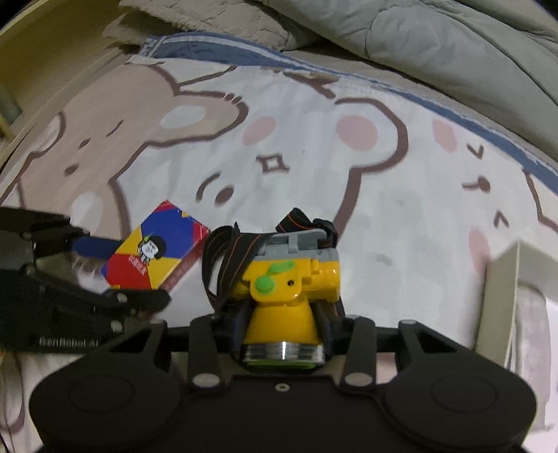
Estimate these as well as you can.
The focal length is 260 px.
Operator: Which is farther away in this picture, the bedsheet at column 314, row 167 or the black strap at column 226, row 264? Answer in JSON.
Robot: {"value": "bedsheet"}
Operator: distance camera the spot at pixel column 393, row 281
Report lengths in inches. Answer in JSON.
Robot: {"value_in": 7.2}
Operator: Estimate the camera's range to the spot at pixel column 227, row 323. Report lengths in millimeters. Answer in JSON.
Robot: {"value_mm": 100}
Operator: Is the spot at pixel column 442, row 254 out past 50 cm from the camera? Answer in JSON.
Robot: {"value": false}
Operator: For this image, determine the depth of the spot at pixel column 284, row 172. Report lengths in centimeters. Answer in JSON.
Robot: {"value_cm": 23.4}
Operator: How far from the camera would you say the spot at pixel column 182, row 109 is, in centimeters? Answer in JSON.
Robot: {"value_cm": 28.8}
